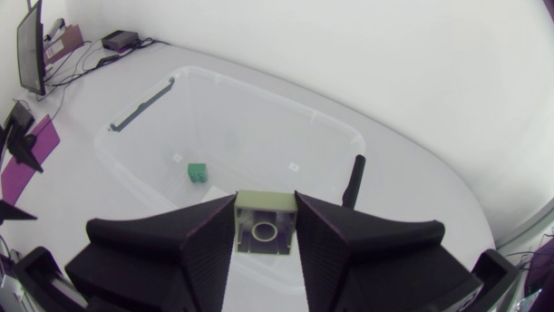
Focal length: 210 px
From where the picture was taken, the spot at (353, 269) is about 4 cm away.
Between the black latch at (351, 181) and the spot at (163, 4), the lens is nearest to the black latch at (351, 181).
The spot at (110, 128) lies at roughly 19 cm from the camera.
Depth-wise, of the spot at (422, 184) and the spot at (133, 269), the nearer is the spot at (133, 269).
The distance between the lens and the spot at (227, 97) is 28 cm.
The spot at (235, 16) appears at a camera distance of 50 cm.
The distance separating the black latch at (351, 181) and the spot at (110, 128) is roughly 28 cm.
